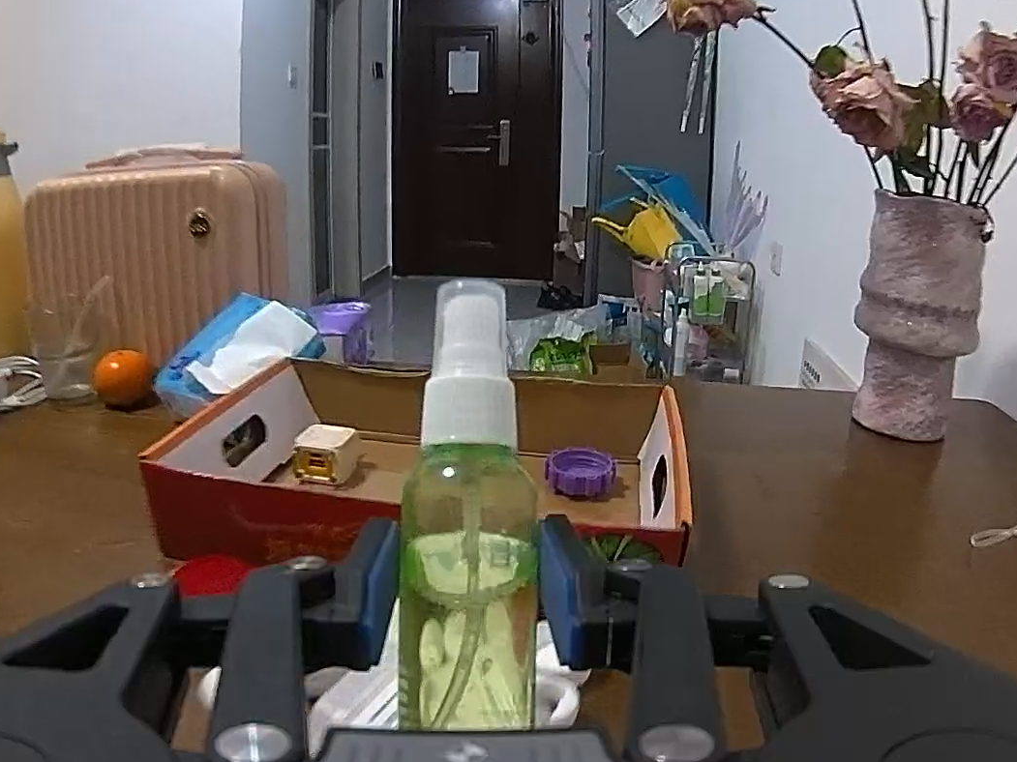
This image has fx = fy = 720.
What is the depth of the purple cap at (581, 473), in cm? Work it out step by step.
Actual span ≈ 5.4 cm
Endpoints: (545, 472), (618, 476)
Apparent span = √((618 − 545)² + (476 − 472)²) = 73 px
Distance = focal length × actual span ÷ apparent span = 720 × 5.4 ÷ 73 = 53.3 cm
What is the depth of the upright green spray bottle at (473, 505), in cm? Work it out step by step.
Actual span ≈ 2.6 cm
Endpoints: (402, 504), (536, 506)
Apparent span = √((536 − 402)² + (506 − 504)²) = 134 px
Distance = focal length × actual span ÷ apparent span = 720 × 2.6 ÷ 134 = 14.0 cm
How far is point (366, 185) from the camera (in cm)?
462.5
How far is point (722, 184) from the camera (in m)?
2.73
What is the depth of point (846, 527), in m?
0.48
